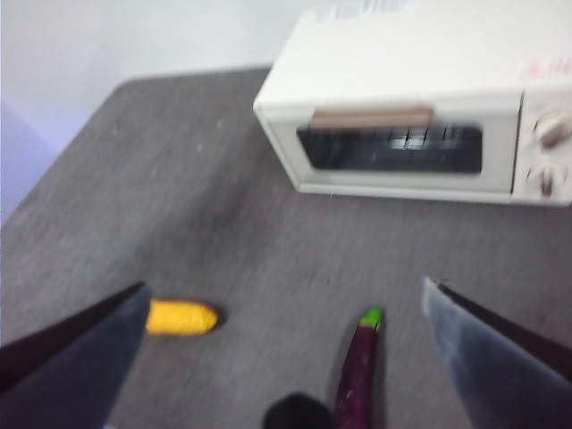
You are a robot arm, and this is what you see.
(1) I need to center on the eggplant near (x=352, y=408). Shift left or right?
Solution: Right
(2) Tell me the up/down offset of the eggplant near (x=352, y=408) relative to the end effector's line of sight in the wrist image. (in metres)
Solution: Down 0.26 meters
(3) Report the distance the eggplant near (x=352, y=408) lies ahead of the fingertips along the gripper's heading. (in metres)
Solution: 0.20 meters
